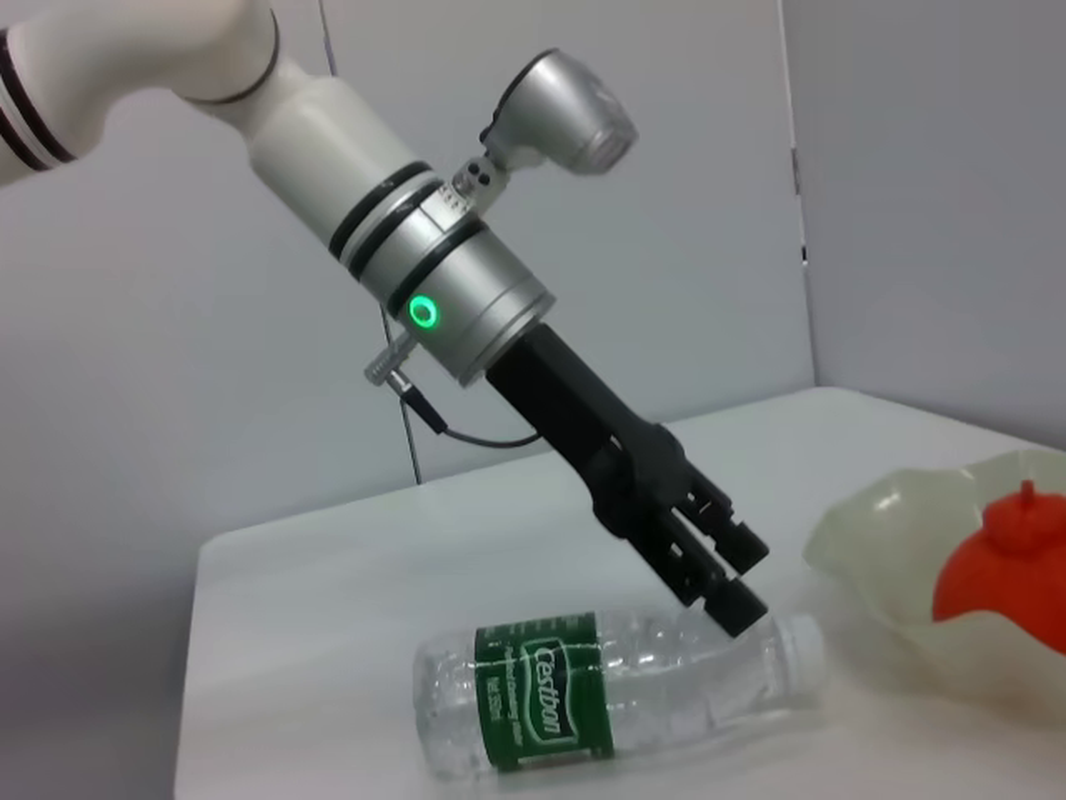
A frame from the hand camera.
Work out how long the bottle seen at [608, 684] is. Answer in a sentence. A ruler laid along the bottle seen at [608, 684] would read about 18.2 centimetres.
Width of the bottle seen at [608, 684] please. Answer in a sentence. The span of the bottle seen at [608, 684] from edge to edge is 6.1 centimetres.
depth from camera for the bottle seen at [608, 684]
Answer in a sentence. The bottle seen at [608, 684] sits 43.2 centimetres from the camera.
